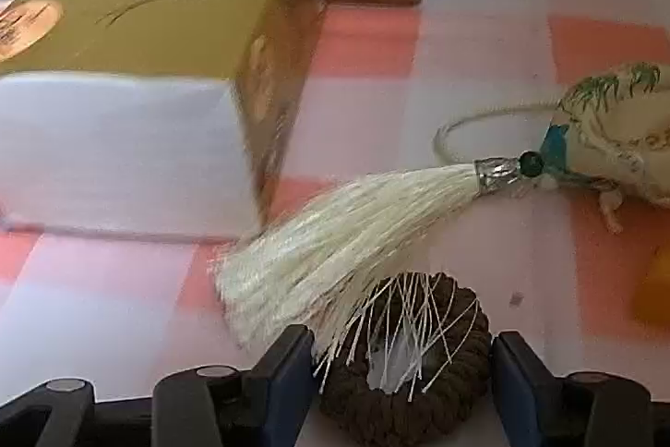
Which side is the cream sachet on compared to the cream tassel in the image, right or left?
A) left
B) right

B) right

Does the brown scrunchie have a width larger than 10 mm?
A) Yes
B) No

A) Yes

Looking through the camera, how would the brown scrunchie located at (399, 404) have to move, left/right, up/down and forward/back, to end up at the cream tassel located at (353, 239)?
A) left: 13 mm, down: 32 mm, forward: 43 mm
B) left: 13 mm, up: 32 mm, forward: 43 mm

B) left: 13 mm, up: 32 mm, forward: 43 mm

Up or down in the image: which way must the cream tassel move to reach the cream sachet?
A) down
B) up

B) up

